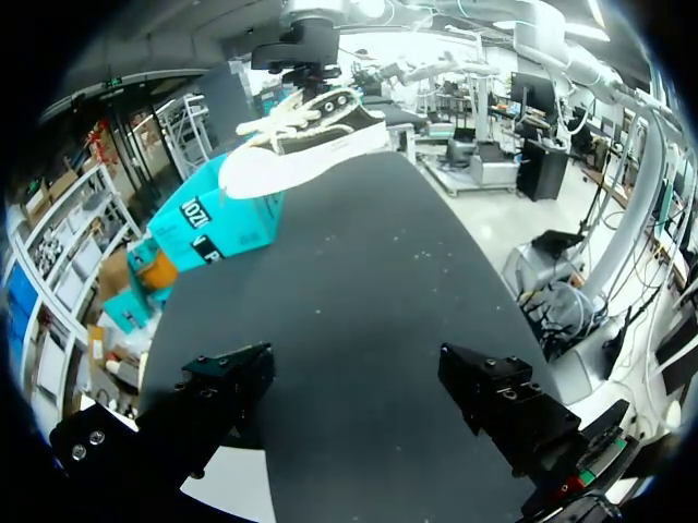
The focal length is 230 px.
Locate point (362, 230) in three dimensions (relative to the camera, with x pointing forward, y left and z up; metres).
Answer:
(0.450, -0.014, 0.074)

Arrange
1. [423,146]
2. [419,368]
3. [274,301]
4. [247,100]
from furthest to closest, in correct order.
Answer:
[423,146], [247,100], [274,301], [419,368]

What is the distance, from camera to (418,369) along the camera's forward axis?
251 mm

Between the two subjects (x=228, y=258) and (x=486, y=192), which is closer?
(x=228, y=258)

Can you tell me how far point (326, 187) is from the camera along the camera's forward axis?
2.002 ft

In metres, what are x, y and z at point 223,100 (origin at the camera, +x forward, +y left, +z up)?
(1.127, 0.957, 1.208)

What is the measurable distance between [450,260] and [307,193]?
1.405 ft

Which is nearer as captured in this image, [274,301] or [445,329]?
[445,329]

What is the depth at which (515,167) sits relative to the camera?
1.572 metres

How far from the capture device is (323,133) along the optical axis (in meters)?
0.224

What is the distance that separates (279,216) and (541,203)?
2259 mm

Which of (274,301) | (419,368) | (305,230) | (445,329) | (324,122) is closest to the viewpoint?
(324,122)

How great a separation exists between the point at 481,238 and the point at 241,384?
1626 millimetres

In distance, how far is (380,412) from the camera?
223mm

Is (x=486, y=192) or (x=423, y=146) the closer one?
(x=486, y=192)

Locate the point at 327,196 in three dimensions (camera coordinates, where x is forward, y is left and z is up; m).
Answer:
(0.573, 0.072, 0.184)

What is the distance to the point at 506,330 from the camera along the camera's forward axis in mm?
259

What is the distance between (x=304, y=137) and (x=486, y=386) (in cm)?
26.2

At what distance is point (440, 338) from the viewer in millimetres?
274

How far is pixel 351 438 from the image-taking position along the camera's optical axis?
8.08 inches

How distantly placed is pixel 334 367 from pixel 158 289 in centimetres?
176.4

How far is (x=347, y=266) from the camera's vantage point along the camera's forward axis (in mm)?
389

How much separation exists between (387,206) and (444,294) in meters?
0.257
